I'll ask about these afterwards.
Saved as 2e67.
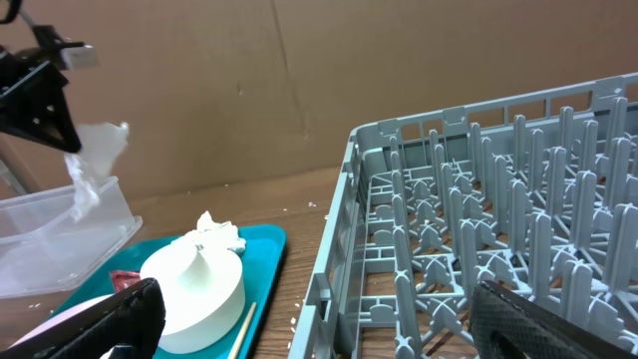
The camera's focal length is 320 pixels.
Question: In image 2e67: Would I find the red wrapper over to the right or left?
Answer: Left

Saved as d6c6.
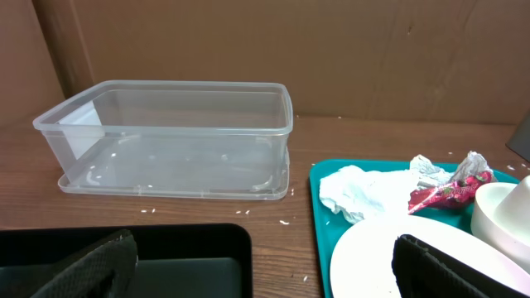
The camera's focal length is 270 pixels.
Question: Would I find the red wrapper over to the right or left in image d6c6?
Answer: Right

